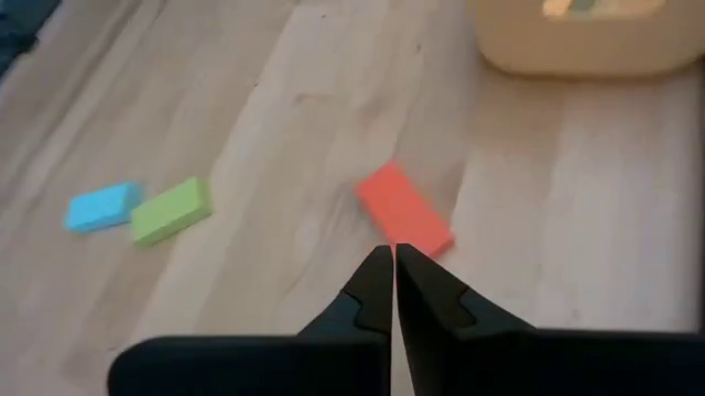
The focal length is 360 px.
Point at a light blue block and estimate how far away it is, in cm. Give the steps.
Position in the image: (99, 209)
Edge pixels: (65, 218), (141, 198)
Span in pixels = sqrt((141 - 65)**2 + (218 - 198)**2) = 79 px
Real span ~ 6.3 cm
Depth = focal length * real span / span in pixels = 360 * 6.3 / 79 = 28.7 cm
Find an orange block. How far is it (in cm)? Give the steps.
Position in the image: (402, 213)
Edge pixels: (370, 176), (438, 254)
Span in pixels = sqrt((438 - 370)**2 + (254 - 176)**2) = 103 px
Real span ~ 6.0 cm
Depth = focal length * real span / span in pixels = 360 * 6.0 / 103 = 21.0 cm
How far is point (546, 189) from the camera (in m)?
0.19
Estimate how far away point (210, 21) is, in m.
0.36
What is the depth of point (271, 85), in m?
0.30
